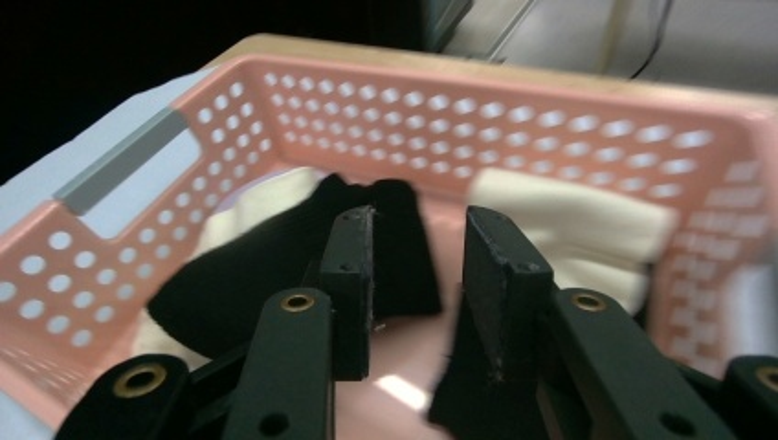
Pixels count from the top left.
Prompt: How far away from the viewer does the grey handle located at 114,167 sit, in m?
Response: approx. 0.21 meters

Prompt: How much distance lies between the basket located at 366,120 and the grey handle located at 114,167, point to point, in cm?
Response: approx. 14 centimeters

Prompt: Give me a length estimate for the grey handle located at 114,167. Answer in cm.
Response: approx. 8 centimeters

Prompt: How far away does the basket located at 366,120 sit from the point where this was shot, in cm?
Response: approx. 25 centimeters

